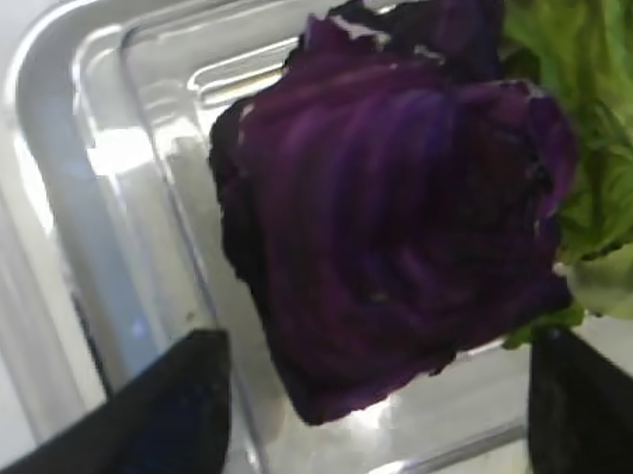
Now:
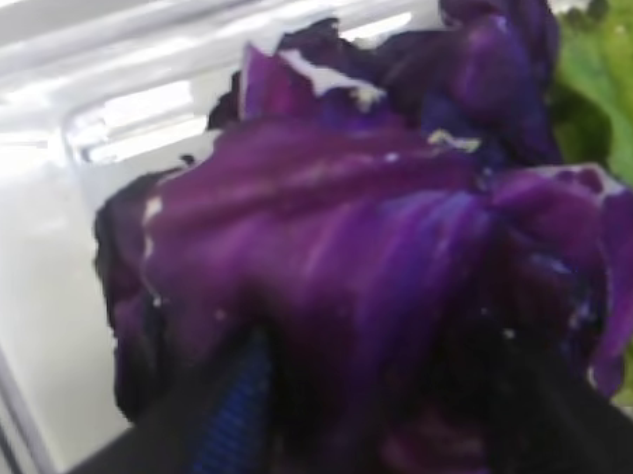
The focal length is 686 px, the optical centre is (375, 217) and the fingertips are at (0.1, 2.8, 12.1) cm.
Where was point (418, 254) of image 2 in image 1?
[412, 128]
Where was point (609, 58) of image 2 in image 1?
[540, 24]
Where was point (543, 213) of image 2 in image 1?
[493, 109]
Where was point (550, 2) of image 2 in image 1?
out of view
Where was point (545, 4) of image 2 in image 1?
out of view
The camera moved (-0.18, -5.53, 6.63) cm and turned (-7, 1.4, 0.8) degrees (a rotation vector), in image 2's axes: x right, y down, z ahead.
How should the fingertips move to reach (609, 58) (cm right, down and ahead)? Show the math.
Match in image 1: (540, 24)
Lens distortion: small
With the camera's turn undone = (540, 24) rotated by (7, -1.4, -0.8) degrees = (526, -71)
Shift in y = -71 − 58 = -129 px
Pixels from centre = -71 − 217 = -288 px
Depth = (focal length × move down − pixels from centre × move ahead) ÷ shift = (686 × (-5.53) − (-288) × 6.63) ÷ (-129) = (-3793.58 − (-1909.44)) ÷ (-129) = -1884.14 ÷ (-129) = 14.6 cm
Right of the camera = (x − centre x) × depth ÷ focal length = (609 − 375) × 14.6 ÷ 686 = 5.0 cm
Down from the camera = (y − centre y) × depth ÷ focal length = (58 − 217) × 14.6 ÷ 686 = -3.4 cm
From the fingertips = (right, down, depth) − fingertips = (5.0, -3.4, 14.6) − (0.1, 2.8, 12.1) = (4.9, -6.2, 2.5) cm
Between the fingers? no
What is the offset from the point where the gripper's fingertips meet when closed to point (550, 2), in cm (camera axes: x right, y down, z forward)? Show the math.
Match in image 1: out of view, so can't triangulate
Depth by eye ≈ 13.9 cm
Right of the camera = (x − centre x) × depth ÷ focal length = (550 − 375) × 13.9 ÷ 686 = 3.5 cm
Down from the camera = (y − centre y) × depth ÷ focal length = (2 − 217) × 13.9 ÷ 686 = -4.4 cm
From the fingertips = (right, down, depth) − fingertips = (3.5, -4.4, 13.9) − (0.1, 2.8, 12.1) = (3.4, -7.2, 1.8) cm
Between the fingers? no
